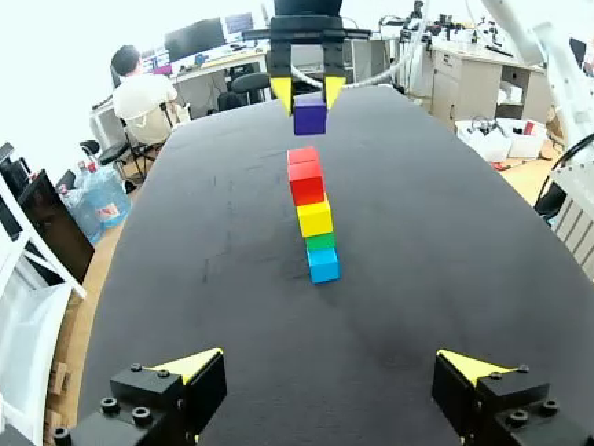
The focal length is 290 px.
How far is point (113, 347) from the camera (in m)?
0.274
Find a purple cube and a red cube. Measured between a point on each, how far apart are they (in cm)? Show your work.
Purple cube: pixel (310, 108), depth ~ 24.6 cm
Red cube: pixel (304, 174), depth ~ 26.3 cm
Difference across the image ~ 6.1 cm
Depth difference = 26.3 - 24.6 = 1.7 cm
Distance = sqrt(difference across the image**2 + depth difference**2) = sqrt(6.1**2 + 1.7**2) = 6.3 cm
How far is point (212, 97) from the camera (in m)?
2.440
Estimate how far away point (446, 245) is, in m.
0.347
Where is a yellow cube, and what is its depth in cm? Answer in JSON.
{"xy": [316, 222], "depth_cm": 27.7}
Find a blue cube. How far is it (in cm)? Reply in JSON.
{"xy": [322, 259], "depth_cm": 30.8}
